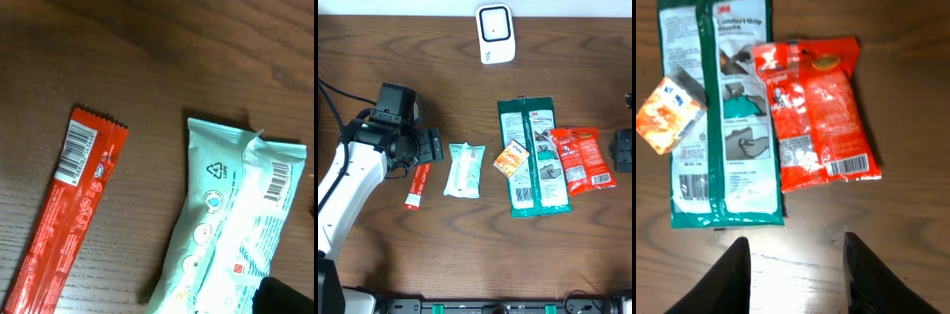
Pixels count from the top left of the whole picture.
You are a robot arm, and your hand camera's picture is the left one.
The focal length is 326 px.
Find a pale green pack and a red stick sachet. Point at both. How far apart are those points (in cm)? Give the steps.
Pale green pack: at (229, 240), depth ≈ 19.1 cm
Red stick sachet: at (61, 240), depth ≈ 18.4 cm
Difference across the image ≈ 9.8 cm
Depth difference = 19.1 - 18.4 = 0.7 cm
Total distance = √(difference across the image² + depth difference²) = √(9.8² + 0.7²) = 9.8 cm
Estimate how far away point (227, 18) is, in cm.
18.9
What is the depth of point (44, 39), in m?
0.171
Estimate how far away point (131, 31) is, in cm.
17.9
